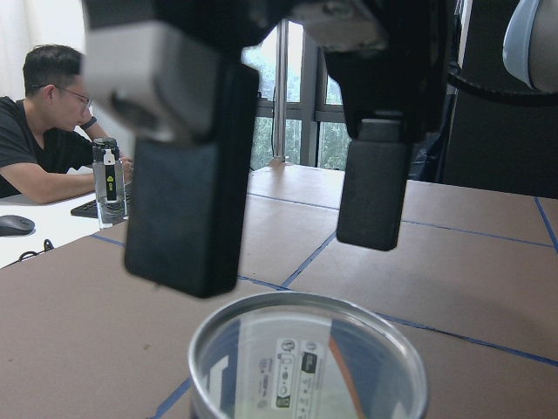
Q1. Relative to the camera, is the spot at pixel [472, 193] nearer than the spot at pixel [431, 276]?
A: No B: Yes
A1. A

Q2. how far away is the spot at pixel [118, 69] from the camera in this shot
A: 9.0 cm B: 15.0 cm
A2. A

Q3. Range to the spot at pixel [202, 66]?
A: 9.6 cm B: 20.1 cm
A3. A

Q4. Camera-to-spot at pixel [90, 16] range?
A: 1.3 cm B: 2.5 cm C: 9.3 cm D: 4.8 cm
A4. C

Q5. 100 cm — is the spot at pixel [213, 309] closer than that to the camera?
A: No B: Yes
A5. B

